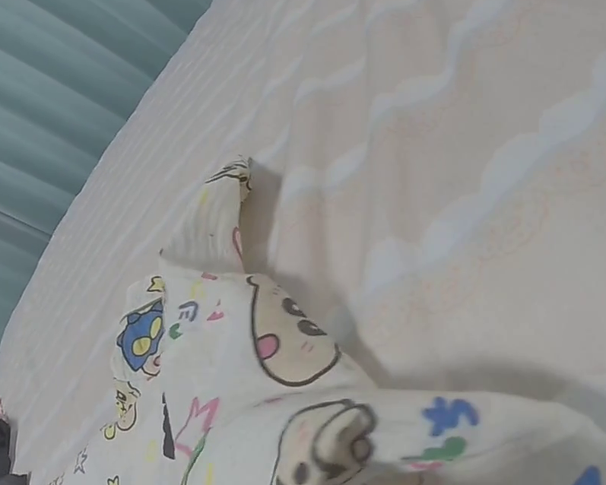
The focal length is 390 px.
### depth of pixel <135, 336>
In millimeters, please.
237

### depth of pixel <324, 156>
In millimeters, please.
209

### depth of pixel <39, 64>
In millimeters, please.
1114

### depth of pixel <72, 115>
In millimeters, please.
1250

